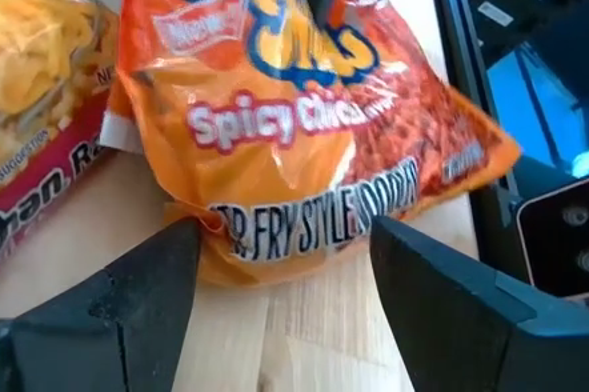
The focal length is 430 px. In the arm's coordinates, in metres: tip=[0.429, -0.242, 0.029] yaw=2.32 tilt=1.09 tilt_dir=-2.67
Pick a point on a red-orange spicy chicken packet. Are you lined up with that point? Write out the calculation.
Red-orange spicy chicken packet: at (311, 134)
Going straight down, the gripper lands at: (282, 231)
Gap right in the picture ≈ -0.001 m
Gap up in the picture ≈ 0.020 m
Picture right, in the arm's axes = (cos(yaw), sin(yaw)) = (cos(2.32), sin(2.32)) = (-0.681, 0.732)
Picture up, in the arm's axes = (-sin(yaw), cos(yaw)) = (-0.732, -0.681)
Move = gap right × picture right + gap up × picture up = -0.001 × (-0.681, 0.732) + 0.020 × (-0.732, -0.681) = (-0.014, -0.014) m
Target = tip + move = (0.429, -0.242) + (-0.014, -0.014) = (0.415, -0.256) m
Length of the move = √((-0.014)² + (-0.014)²) = 0.01980 m
Lined up (within 0.02 m)? 0.01980 < 0.02, so yes
